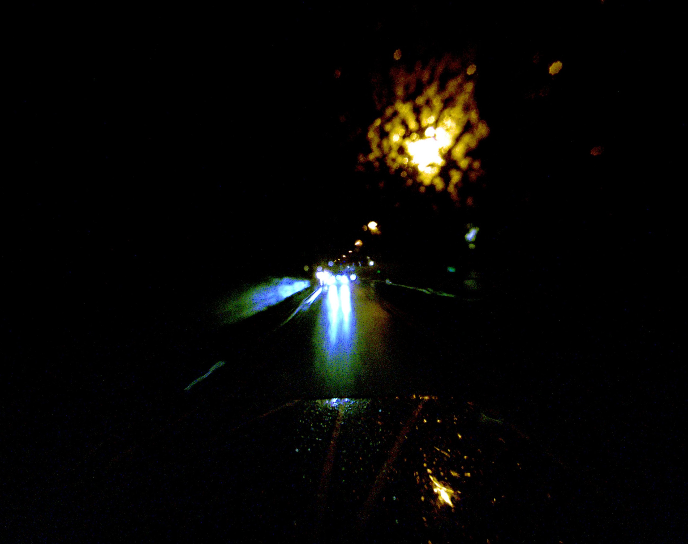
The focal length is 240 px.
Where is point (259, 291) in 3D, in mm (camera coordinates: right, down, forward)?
(-3279, 652, 9257)

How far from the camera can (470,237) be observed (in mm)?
12737

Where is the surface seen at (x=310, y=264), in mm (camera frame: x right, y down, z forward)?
(-3848, -1091, 26450)

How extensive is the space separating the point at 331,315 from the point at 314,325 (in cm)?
177

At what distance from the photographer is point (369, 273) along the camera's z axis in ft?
164

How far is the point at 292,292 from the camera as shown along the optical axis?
1497cm

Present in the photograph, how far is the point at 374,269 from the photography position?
44.7 metres

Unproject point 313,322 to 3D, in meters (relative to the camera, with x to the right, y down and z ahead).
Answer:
(-1.07, 1.60, 8.07)

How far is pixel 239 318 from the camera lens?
23.2ft

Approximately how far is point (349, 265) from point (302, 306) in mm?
66143

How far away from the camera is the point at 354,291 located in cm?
1979

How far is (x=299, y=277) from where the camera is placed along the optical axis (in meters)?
18.7

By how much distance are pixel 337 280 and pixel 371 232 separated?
9333 mm

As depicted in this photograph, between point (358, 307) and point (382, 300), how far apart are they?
2.57 m

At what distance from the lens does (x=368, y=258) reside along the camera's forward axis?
160 feet

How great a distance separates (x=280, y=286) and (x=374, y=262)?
33183mm

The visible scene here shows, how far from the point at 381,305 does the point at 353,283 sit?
68.9 ft

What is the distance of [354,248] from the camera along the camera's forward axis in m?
37.2
